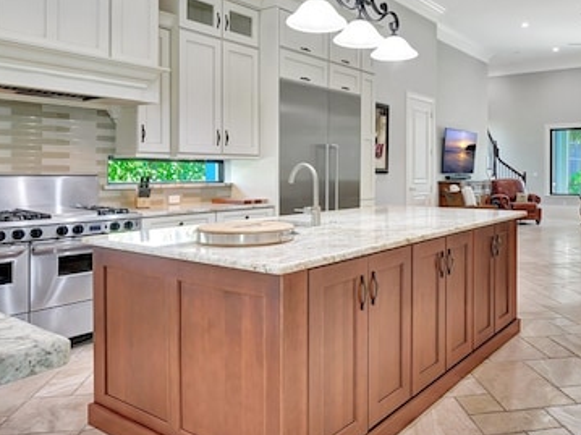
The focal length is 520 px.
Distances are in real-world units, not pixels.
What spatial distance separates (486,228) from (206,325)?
6.20ft

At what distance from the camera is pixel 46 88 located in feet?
11.6

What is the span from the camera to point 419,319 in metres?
2.50

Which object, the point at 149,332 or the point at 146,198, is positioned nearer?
the point at 149,332

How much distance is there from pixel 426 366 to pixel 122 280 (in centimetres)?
149

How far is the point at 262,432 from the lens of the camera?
1.90m

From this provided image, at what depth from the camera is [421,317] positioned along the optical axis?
2510mm

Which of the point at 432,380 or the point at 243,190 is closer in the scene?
the point at 432,380

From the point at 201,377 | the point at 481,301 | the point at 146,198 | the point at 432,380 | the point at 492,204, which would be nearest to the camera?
the point at 201,377

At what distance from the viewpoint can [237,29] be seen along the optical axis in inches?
180

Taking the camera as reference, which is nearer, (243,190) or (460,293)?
(460,293)

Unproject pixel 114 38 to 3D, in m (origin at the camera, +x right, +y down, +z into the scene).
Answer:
(-1.20, -1.25, 3.75)

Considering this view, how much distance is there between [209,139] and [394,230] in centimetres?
238

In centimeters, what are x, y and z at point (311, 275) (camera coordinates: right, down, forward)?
(8, 21, 189)

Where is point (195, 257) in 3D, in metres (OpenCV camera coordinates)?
(-0.33, 0.14, 1.99)

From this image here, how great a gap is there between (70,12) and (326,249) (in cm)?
262

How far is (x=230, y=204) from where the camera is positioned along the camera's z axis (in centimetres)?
448

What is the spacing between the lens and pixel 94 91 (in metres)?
3.75

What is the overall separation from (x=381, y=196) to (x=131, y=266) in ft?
16.9

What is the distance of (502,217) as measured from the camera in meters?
3.17

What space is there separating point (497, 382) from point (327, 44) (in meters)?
3.64

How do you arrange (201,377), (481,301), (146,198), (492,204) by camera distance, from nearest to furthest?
(201,377)
(481,301)
(146,198)
(492,204)

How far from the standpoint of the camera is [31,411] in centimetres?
290
